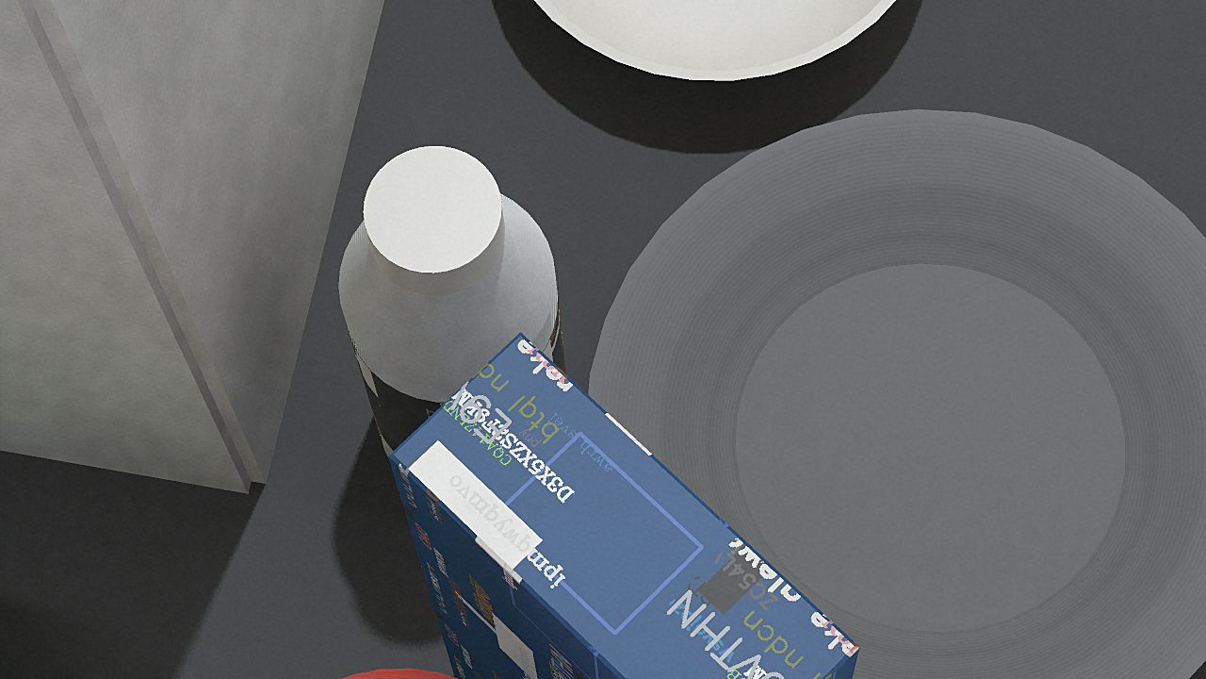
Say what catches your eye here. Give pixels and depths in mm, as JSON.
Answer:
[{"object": "plate", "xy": [938, 392], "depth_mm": 708}]

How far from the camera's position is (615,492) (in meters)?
0.524

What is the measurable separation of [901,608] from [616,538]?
184mm

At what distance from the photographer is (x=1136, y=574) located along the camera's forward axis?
683mm

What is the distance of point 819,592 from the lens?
689 millimetres

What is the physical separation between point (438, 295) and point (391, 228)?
0.019 m

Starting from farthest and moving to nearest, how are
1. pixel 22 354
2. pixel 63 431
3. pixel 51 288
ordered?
pixel 63 431 → pixel 22 354 → pixel 51 288

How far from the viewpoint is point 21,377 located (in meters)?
0.651

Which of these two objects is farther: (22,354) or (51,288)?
(22,354)

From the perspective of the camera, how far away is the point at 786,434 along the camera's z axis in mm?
705

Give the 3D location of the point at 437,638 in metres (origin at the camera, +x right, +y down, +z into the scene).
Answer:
(-0.042, 0.076, 0.691)

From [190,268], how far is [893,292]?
210 mm

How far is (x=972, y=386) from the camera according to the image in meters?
0.708

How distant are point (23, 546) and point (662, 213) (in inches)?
7.47

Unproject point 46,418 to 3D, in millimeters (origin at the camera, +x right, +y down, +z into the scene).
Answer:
(-139, 20, 678)

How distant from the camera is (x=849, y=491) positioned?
69.9 cm

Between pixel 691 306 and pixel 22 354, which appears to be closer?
pixel 22 354

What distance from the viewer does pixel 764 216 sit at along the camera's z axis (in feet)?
2.351
